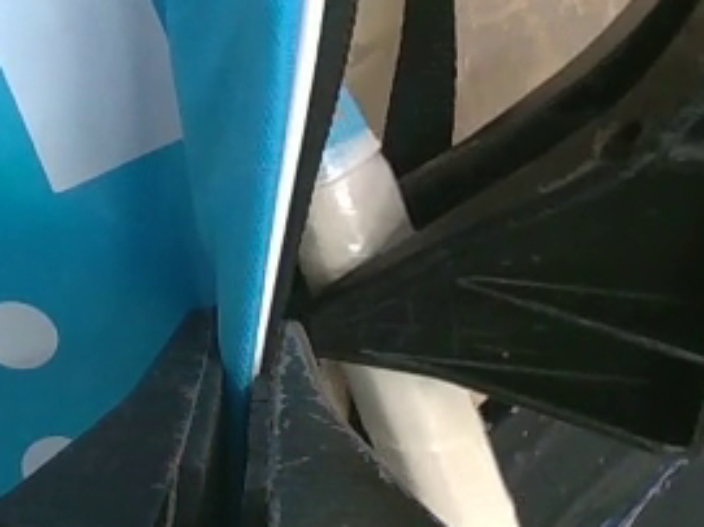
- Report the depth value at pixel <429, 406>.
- Roughly 22.6 cm.
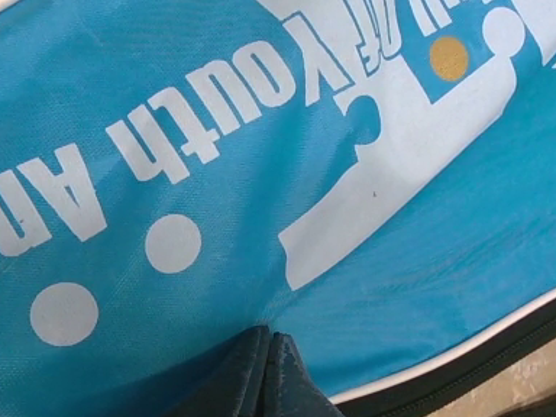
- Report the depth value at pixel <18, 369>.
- Roughly 11.5 cm.
